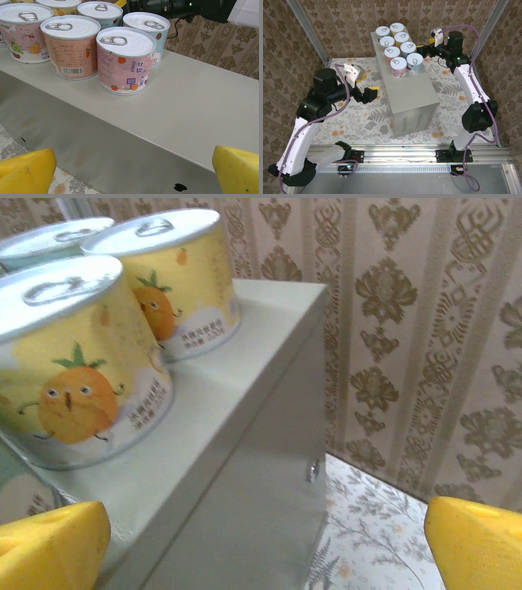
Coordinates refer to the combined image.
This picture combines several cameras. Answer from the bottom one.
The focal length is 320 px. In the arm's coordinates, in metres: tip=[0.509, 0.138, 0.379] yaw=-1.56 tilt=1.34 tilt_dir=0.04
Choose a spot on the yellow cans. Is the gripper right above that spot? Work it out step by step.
Yellow cans: at (73, 362)
Going straight down, the gripper lands at: (271, 535)
Gap right in the picture ≈ -0.063 m
Gap up in the picture ≈ 0.042 m
Picture right, in the arm's axes = (cos(yaw), sin(yaw)) = (cos(-1.56), sin(-1.56)) = (0.011, -1.000)
Picture up, in the arm's axes = (-sin(yaw), cos(yaw)) = (1.000, 0.011)
Move = gap right × picture right + gap up × picture up = -0.063 × (0.011, -1.000) + 0.042 × (1.000, 0.011) = (0.041, 0.063) m
Target = tip + move = (0.509, 0.138) + (0.041, 0.063) = (0.550, 0.201) m
Distance to move = √(0.041² + 0.063²) = 0.075 m
Lined up (within 0.02 m)? 0.075 ≥ 0.02, so no
